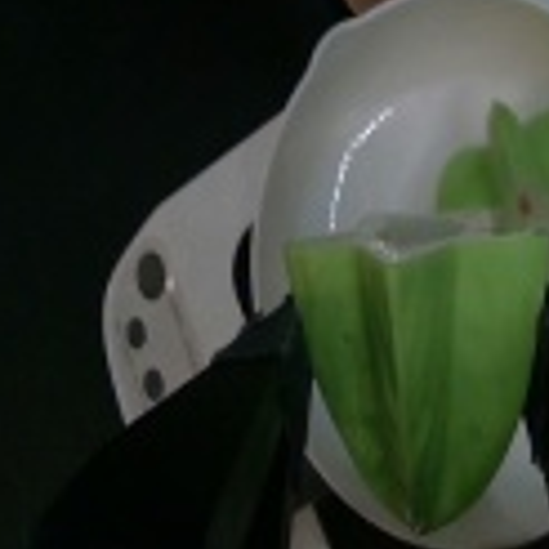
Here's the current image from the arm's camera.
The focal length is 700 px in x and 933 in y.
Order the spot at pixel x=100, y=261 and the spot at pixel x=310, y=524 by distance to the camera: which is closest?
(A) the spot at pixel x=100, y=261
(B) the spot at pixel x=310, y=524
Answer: (B)
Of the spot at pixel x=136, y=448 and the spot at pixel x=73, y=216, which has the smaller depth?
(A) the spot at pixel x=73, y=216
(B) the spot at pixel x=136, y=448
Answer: (B)
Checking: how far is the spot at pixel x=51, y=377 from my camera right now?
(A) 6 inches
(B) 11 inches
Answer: (B)
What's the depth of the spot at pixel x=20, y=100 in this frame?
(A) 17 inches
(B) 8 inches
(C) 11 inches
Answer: (C)
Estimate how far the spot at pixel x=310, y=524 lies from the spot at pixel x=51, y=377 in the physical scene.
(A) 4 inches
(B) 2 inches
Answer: (A)
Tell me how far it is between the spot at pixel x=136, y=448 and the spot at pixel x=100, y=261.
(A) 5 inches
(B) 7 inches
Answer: (B)
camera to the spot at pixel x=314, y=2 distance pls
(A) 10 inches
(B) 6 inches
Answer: (A)
